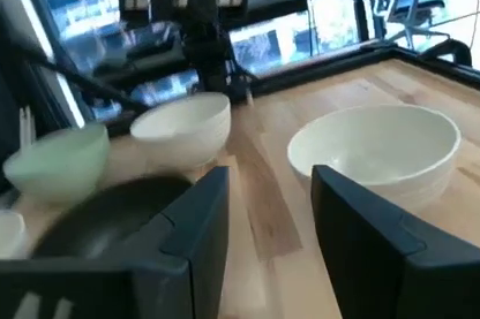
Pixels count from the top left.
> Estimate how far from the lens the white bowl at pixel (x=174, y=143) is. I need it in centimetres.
49.4 centimeters
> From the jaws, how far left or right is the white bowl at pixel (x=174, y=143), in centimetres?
Left: 9.5 centimeters
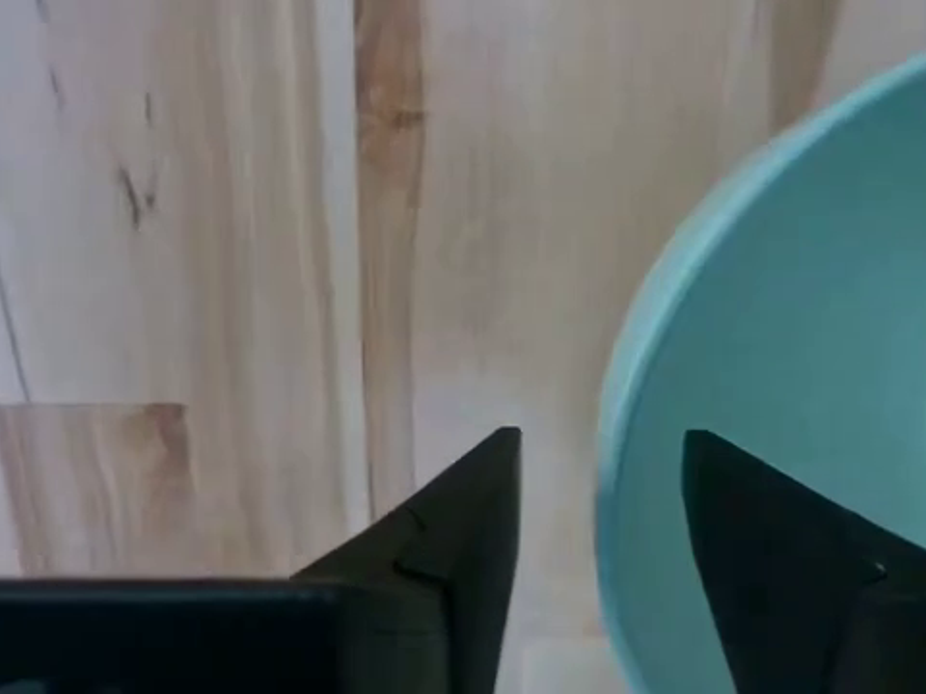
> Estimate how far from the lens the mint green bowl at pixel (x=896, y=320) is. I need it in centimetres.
15.9 centimeters
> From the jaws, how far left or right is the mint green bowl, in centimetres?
Right: 7.6 centimeters
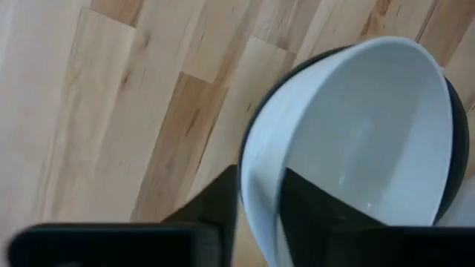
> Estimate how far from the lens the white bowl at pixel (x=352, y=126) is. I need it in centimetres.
17.0 centimeters
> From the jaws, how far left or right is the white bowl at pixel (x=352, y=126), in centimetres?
Right: 7.0 centimeters
